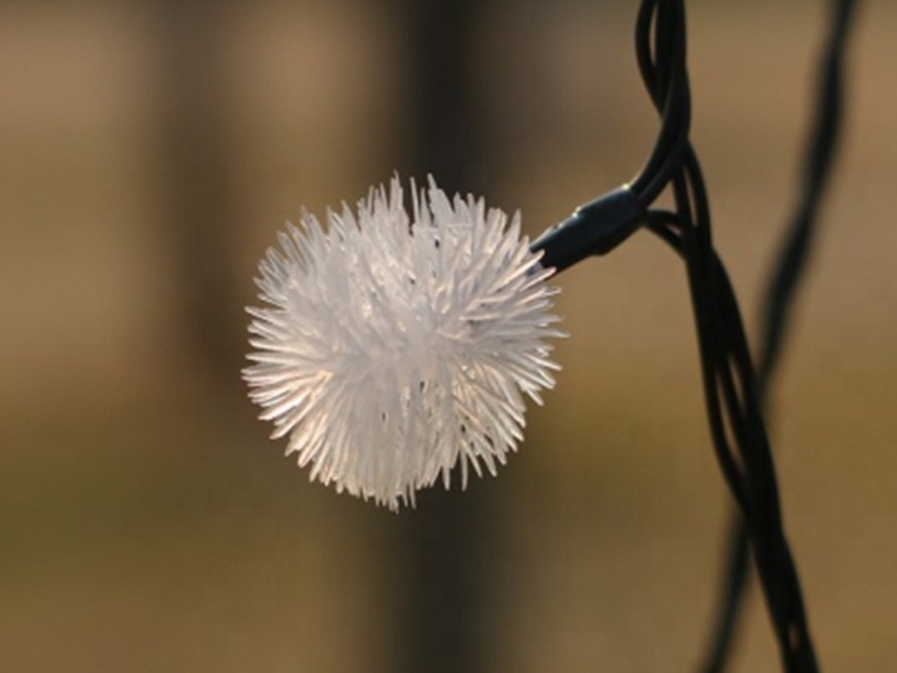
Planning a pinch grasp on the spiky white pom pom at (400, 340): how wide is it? 2.9 centimetres
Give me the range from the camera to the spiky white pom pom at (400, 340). 28.4 centimetres
